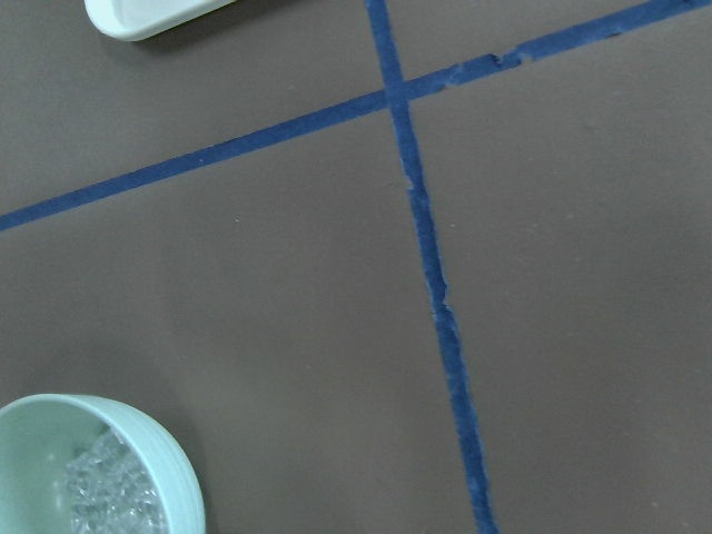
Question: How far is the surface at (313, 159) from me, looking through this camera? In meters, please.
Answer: 0.266 m

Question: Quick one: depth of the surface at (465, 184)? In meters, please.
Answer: 0.241 m

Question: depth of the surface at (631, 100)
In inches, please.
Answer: 8.7 in

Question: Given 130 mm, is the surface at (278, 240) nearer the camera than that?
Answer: nope

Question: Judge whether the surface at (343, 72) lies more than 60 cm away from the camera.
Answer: nope

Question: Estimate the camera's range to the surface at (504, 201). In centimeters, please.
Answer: 23.5 cm

